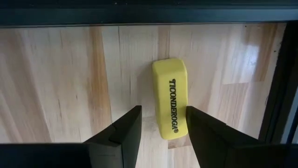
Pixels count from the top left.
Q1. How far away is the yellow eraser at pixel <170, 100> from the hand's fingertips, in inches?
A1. roughly 0.4in

